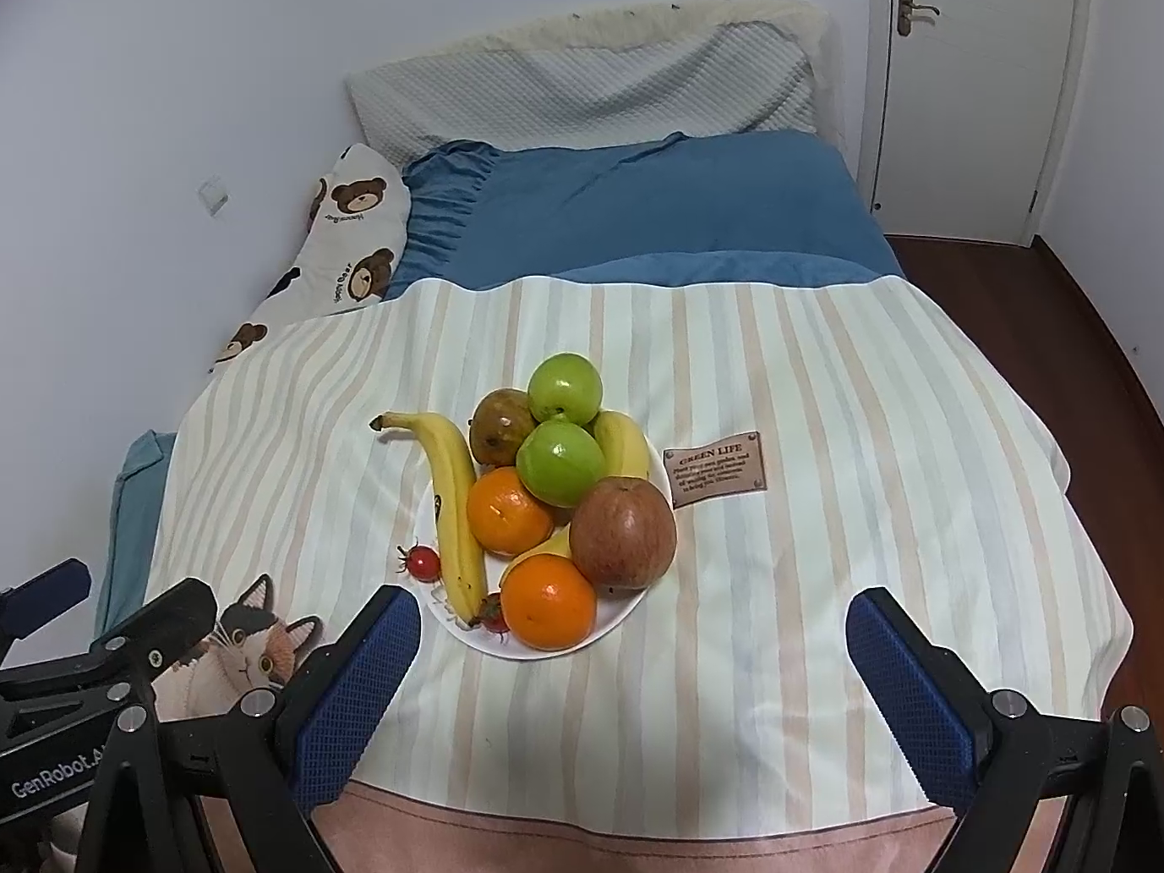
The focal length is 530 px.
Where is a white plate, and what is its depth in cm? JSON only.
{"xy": [614, 617], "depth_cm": 33.7}
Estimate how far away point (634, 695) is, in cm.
30.6
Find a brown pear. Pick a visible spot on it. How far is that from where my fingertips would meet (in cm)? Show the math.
Where the fingertips would meet: at (641, 581), depth: about 12.9 cm
Brown pear: at (500, 426), depth: about 37.7 cm
Ahead = object depth - fingertip depth = 37.7 - 12.9 = 24.8 cm
Right of the fingertips: about -10.1 cm
Down from the fingertips: about -4.4 cm
Distance = sqrt(ahead^2 + right^2 + down^2) = sqrt(24.8^2 + (-10.1)^2 + (-4.4)^2) = 27.1 cm
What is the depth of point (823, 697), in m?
0.28
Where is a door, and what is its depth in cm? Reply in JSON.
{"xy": [974, 54], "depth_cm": 119.1}
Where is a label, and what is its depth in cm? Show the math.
Position in the image: (713, 469)
Opposite edges: (668, 479), (764, 459)
Size in pixels = sqrt((764 - 668)^2 + (479 - 459)^2) = 98 px
True size: about 7.2 cm
Depth = focal length * true size / size in pixels = 530 * 7.2 / 98 = 38.9 cm
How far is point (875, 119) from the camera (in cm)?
150.5
